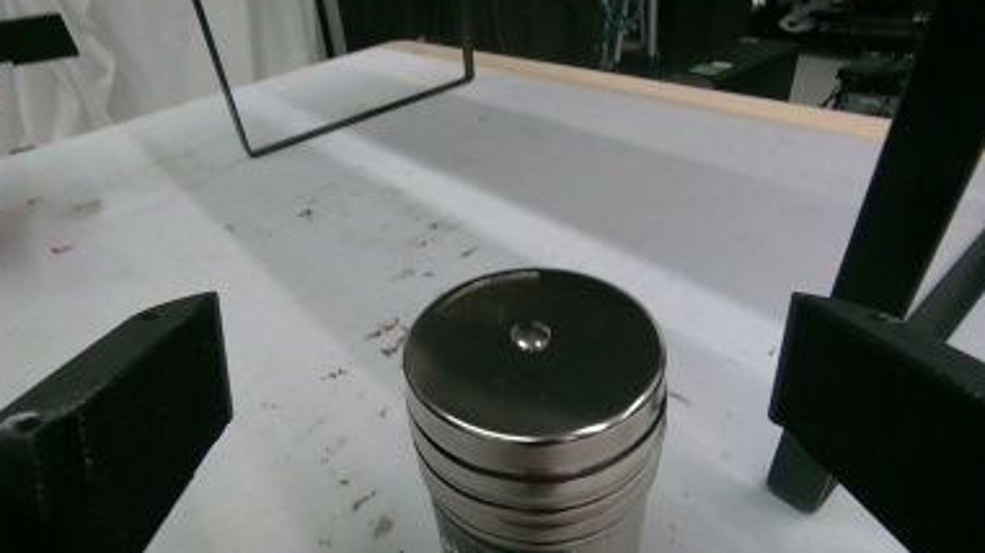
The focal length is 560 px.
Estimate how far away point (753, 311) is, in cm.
20.1
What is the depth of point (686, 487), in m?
0.15
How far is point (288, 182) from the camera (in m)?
0.35
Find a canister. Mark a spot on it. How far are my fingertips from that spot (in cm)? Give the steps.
Where the fingertips would meet: pixel (491, 310), depth ~ 11.2 cm
Canister: pixel (533, 396), depth ~ 7.7 cm
Forward = object depth - fingertip depth = 7.7 - 11.2 = -3.5 cm
Right of the fingertips ~ 0.3 cm
Down from the fingertips ~ 1.0 cm
Straight-line distance = sqrt(forward**2 + right**2 + down**2) = sqrt((-3.5)**2 + 0.3**2 + 1.0**2) = 3.7 cm
